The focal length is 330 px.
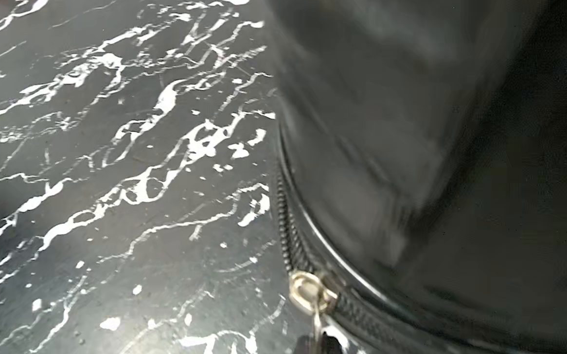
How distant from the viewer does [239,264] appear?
20.3 cm

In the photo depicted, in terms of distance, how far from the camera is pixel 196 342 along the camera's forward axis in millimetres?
186

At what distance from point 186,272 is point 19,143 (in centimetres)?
17.8

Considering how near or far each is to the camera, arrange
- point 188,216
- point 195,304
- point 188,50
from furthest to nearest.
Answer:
point 188,50
point 188,216
point 195,304

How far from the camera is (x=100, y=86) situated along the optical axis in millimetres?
297

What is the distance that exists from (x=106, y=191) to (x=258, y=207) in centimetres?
10.8

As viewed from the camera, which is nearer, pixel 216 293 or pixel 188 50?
pixel 216 293

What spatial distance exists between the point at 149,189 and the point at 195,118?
0.061m

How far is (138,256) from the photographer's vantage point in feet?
0.710

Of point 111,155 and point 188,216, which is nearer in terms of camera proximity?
point 188,216

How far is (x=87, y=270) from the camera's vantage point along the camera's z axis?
217 millimetres

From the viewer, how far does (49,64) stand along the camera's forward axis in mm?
321

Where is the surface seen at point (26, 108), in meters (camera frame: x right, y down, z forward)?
(-0.208, -0.053, 0.296)

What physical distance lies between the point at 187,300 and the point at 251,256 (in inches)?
1.64

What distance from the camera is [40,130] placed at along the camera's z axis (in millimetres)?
281

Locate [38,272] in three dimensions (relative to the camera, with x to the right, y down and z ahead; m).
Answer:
(-0.148, 0.054, 0.222)

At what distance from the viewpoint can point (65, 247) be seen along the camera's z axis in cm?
22.8

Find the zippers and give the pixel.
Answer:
[285,226]
